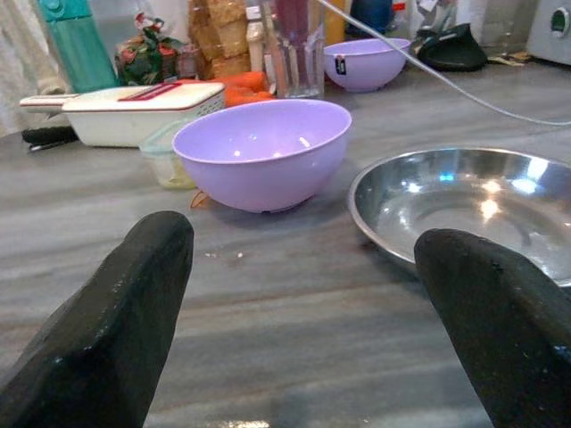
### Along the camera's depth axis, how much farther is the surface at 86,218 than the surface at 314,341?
142 mm.

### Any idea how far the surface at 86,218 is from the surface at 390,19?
567 mm.

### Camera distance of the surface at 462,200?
261 mm.

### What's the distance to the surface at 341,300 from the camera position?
209 mm.

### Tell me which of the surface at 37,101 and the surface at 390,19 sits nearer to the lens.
The surface at 37,101.

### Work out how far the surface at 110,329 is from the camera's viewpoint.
57 mm.

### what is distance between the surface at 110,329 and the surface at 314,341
145 mm.

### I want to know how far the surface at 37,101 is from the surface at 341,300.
560 mm.

